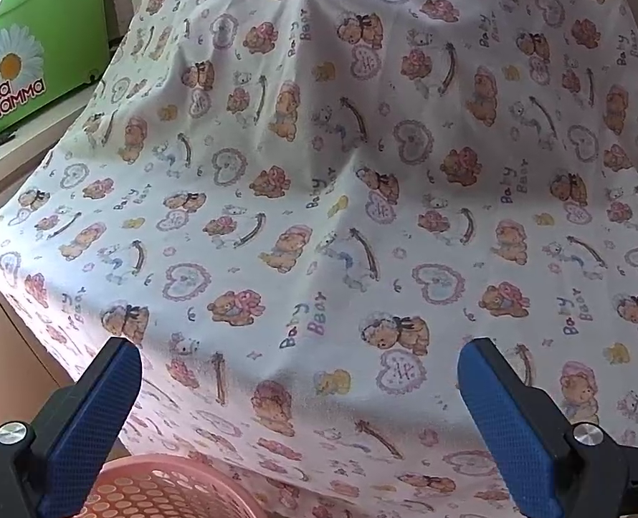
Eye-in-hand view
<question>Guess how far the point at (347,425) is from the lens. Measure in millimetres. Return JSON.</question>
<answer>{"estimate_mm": 213}</answer>
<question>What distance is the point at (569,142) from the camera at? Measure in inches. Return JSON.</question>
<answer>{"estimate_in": 13.0}</answer>
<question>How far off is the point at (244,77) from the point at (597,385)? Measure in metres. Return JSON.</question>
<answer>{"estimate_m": 0.362}</answer>
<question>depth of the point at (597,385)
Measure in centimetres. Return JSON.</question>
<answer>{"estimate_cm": 20.0}</answer>
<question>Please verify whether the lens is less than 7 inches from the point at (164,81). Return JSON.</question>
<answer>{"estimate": false}</answer>
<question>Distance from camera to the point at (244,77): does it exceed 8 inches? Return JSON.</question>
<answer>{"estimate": true}</answer>
